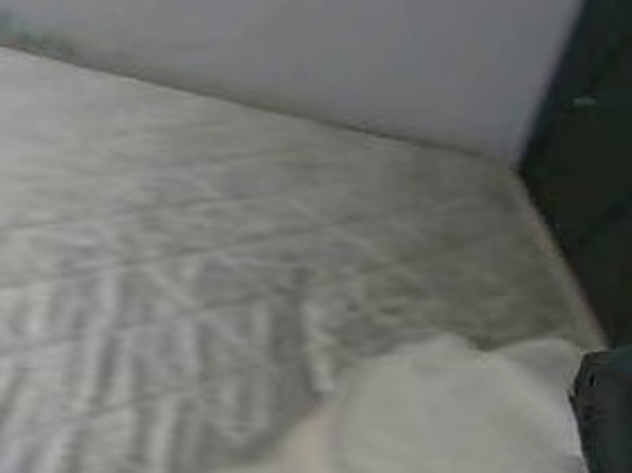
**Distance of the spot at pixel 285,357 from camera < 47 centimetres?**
No

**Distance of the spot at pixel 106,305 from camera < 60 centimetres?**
No

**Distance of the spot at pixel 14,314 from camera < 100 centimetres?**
Yes

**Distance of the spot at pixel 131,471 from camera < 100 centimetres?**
Yes

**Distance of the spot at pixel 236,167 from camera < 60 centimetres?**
No

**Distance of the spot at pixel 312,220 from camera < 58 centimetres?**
No

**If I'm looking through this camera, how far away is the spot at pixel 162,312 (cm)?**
82.0 centimetres

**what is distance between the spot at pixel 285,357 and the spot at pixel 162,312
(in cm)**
11.9 centimetres

